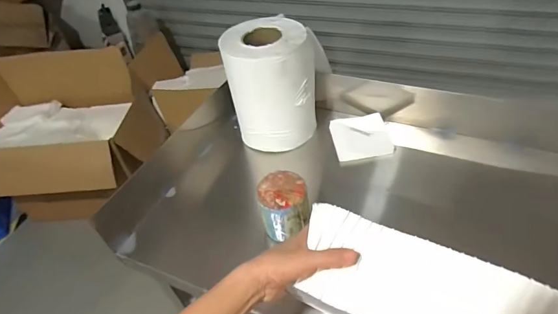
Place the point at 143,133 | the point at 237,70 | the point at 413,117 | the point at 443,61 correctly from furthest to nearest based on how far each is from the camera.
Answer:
the point at 443,61, the point at 143,133, the point at 413,117, the point at 237,70

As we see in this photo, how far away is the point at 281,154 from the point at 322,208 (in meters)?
0.364

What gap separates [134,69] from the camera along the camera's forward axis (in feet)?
5.488

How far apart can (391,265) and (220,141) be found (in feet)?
1.814

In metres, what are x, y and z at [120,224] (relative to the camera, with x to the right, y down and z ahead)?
(-0.293, 0.125, 0.702)

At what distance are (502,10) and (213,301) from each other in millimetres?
2562

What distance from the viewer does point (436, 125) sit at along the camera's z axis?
789mm

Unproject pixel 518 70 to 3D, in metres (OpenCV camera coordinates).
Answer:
(1.518, -0.550, 2.252)

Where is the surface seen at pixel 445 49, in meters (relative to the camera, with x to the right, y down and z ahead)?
(1.115, -0.720, 2.404)

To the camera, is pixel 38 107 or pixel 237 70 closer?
pixel 237 70

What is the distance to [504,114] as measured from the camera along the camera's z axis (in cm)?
74.4

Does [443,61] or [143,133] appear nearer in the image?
[143,133]

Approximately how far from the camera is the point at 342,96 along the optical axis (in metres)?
0.859

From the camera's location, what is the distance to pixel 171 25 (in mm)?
2523

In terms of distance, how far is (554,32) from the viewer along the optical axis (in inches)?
82.52

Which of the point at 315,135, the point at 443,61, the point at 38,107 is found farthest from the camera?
the point at 443,61

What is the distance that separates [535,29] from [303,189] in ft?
7.588

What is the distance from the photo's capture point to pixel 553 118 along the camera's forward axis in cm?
71.5

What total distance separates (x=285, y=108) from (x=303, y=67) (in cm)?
9.2

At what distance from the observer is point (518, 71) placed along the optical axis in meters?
2.253

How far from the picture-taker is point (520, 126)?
0.740 m

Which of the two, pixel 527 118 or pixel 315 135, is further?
pixel 315 135

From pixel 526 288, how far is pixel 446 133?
0.458m
